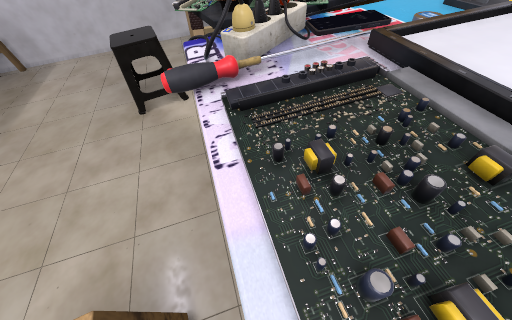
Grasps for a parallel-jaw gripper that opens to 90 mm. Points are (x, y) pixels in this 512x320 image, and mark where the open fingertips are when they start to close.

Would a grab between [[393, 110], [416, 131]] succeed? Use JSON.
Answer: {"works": true}

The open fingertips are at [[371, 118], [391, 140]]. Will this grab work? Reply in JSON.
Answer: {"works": false, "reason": "misses"}

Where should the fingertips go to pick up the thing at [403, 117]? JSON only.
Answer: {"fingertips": [[389, 122], [419, 118]]}

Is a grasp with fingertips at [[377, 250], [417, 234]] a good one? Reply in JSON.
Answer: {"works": true}

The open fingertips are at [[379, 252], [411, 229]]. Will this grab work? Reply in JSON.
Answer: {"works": true}

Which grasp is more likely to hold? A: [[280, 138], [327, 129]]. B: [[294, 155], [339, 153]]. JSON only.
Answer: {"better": "B", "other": "misses"}

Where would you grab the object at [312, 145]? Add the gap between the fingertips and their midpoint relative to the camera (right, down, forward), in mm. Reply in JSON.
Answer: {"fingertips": [[298, 166], [340, 159]], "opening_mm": 37, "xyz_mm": [54, 3, 176]}

